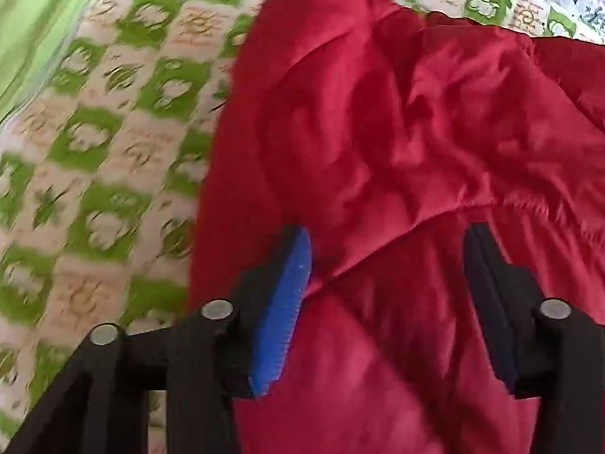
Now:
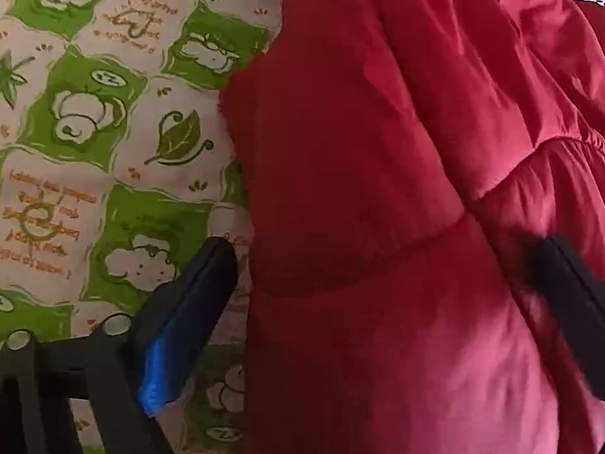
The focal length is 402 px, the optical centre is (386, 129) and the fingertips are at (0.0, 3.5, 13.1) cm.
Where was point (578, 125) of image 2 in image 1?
[490, 190]
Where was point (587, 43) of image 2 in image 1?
[530, 97]
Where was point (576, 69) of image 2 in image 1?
[513, 129]
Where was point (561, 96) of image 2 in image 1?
[467, 168]
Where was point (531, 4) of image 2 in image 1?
[456, 77]
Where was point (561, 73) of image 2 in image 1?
[486, 141]
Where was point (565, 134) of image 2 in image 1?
[468, 199]
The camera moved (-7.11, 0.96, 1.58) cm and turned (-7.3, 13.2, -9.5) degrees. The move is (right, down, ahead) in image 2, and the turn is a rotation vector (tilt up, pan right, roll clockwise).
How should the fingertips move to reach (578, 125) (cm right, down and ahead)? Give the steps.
Match in image 1: (490, 190)
Lens distortion: too large to triangulate
Depth by eye ≈ 14.1 cm
Right of the camera ≈ 7.3 cm
Down from the camera ≈ -0.2 cm
Offset = (right, down, depth) - fingertips = (7.3, -0.2, 14.1) - (0.0, 3.5, 13.1) = (7.3, -3.7, 1.0) cm
Would the fingertips close on that exact spot? no
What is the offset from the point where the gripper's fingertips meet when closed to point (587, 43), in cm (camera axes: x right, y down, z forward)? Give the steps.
Match in image 1: (530, 97)
Lens distortion: too large to triangulate
Depth by eye ≈ 18.0 cm
Right of the camera ≈ 10.1 cm
Down from the camera ≈ -4.3 cm
Offset = (right, down, depth) - fingertips = (10.1, -4.3, 18.0) - (0.0, 3.5, 13.1) = (10.1, -7.8, 4.9) cm
Would the fingertips close on that exact spot? no
